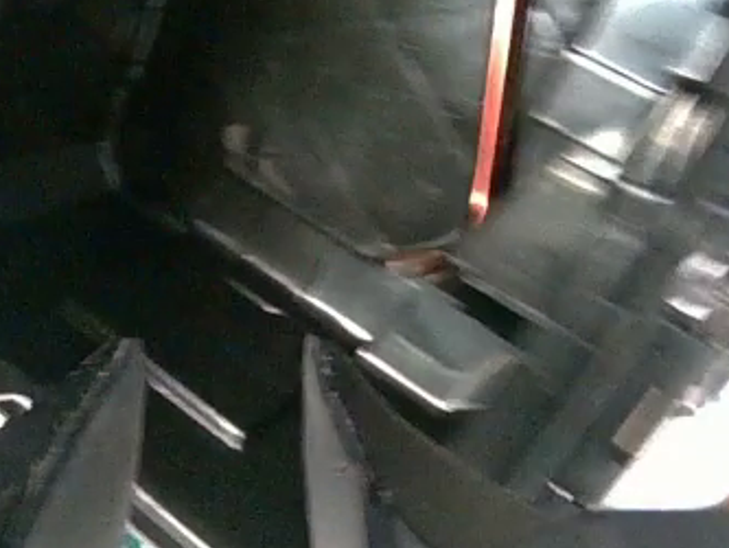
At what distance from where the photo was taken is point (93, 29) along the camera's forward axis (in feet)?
0.906

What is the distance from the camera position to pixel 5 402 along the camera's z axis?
0.218 metres

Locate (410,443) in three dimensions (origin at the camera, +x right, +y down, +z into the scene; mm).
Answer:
(5, 19, 98)

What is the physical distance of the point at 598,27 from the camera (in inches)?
9.39

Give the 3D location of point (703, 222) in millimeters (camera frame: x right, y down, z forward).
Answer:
(52, -8, 140)

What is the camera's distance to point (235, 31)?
282mm

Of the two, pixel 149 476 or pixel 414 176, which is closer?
pixel 149 476

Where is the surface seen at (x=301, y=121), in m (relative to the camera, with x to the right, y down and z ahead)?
(-0.021, -0.050, 0.281)

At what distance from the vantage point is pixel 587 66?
0.242 m

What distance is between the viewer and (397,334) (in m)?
0.289

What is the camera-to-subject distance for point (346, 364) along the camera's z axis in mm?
128

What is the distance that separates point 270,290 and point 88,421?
0.654 ft

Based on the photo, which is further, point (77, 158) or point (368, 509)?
point (77, 158)

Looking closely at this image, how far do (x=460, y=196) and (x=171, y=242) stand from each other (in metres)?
0.107

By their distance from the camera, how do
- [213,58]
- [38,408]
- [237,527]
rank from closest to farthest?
[38,408] → [237,527] → [213,58]

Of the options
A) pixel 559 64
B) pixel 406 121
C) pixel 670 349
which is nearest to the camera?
pixel 670 349

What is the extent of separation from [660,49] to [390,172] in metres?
0.084

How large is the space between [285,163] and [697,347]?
0.169m

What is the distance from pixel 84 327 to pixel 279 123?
0.304ft

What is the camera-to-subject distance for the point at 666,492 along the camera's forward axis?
267mm

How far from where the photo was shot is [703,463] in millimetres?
260

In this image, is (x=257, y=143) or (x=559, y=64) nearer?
(x=559, y=64)

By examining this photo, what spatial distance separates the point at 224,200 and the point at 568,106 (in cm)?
12.2
